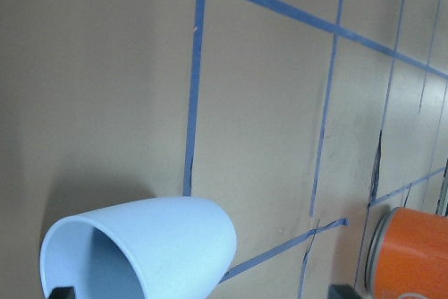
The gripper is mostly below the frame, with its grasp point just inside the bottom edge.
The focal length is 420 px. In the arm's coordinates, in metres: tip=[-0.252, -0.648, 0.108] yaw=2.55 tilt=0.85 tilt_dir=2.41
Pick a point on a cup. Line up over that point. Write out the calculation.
Cup: at (142, 261)
Going straight down, the gripper lands at: (119, 256)
Offset right in the picture ≈ 0.007 m
Offset up in the picture ≈ -0.004 m
Picture right, in the arm's axes = (cos(yaw), sin(yaw)) = (cos(2.55), sin(2.55)) = (-0.830, 0.558)
Picture up, in the arm's axes = (-sin(yaw), cos(yaw)) = (-0.558, -0.830)
Move = offset right × picture right + offset up × picture up = 0.007 × (-0.830, 0.558) + (-0.004) × (-0.558, -0.830) = (-0.004, 0.007) m
Target = tip + move = (-0.252, -0.648) + (-0.004, 0.007) = (-0.256, -0.641) m
Length of the move = √((-0.004)² + 0.007²) = 0.008 m
Lined up to begin with (within 0.02 m)? 0.008 < 0.02, so yes
